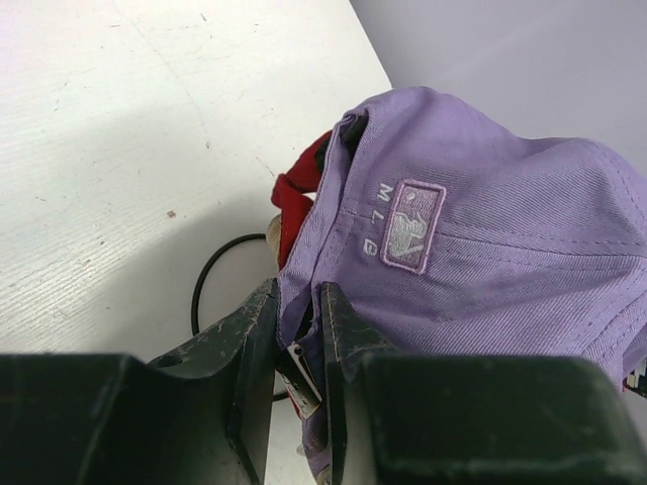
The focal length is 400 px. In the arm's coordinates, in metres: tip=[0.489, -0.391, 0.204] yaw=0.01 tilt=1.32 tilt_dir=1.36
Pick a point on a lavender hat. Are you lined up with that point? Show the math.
Lavender hat: pixel (472, 237)
Going straight down, the gripper lands at: (146, 337)
Offset right in the image ~ 0.033 m
Offset up in the image ~ 0.014 m
Image right, in the arm's axes = (cos(yaw), sin(yaw)) = (cos(0.01), sin(0.01)) = (1.000, 0.010)
Image up, in the arm's axes = (-sin(yaw), cos(yaw)) = (-0.010, 1.000)
Move = offset right * image right + offset up * image up = 0.033 * (1.000, 0.010) + 0.014 * (-0.010, 1.000) = (0.033, 0.014) m
Goal = tip + move = (0.489, -0.391) + (0.033, 0.014) = (0.522, -0.377) m
Distance to move = sqrt(0.033**2 + 0.014**2) = 0.036 m
Lined up (within 0.02 m)? 0.036 >= 0.02, so no
